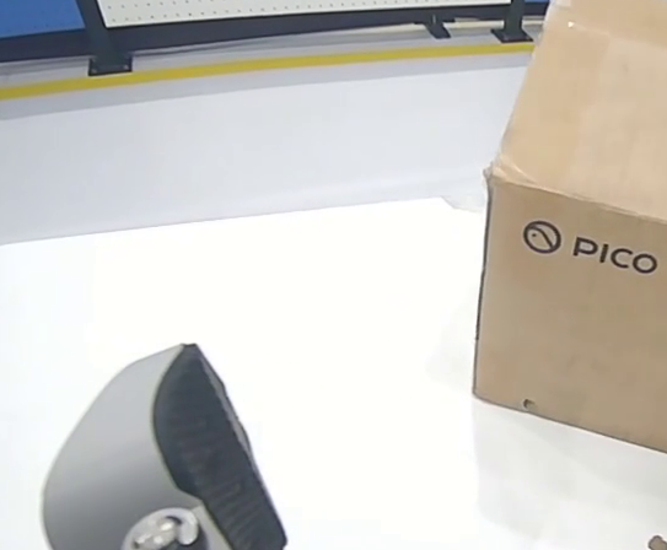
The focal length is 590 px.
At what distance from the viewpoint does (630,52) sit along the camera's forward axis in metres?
0.28

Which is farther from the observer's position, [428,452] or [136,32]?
[136,32]

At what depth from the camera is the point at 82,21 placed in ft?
7.51

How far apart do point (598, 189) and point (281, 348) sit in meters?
0.25

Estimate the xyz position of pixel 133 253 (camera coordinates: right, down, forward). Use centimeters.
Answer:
(-15.2, -1.5, 51.2)

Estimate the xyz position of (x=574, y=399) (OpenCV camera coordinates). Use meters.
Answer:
(0.140, 0.072, 0.324)

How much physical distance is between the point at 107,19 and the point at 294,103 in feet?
2.32

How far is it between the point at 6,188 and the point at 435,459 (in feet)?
5.79

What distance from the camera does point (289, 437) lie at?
0.36 metres

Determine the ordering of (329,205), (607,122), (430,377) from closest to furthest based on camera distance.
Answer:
(607,122)
(430,377)
(329,205)

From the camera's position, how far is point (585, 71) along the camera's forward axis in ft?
0.92

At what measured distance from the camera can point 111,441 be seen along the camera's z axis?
0.297 feet

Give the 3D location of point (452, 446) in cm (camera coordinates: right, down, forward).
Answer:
(6.9, 10.3, 34.4)

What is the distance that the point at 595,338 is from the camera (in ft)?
0.93

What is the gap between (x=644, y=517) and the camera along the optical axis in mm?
288

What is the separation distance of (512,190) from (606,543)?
0.20m

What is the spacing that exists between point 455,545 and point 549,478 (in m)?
0.07

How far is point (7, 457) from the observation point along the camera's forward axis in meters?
0.38

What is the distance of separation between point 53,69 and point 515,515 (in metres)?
2.43

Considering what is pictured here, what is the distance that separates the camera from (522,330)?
306 mm

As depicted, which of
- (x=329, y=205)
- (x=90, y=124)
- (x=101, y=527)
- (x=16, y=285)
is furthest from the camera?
(x=90, y=124)

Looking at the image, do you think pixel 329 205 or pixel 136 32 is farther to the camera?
pixel 136 32
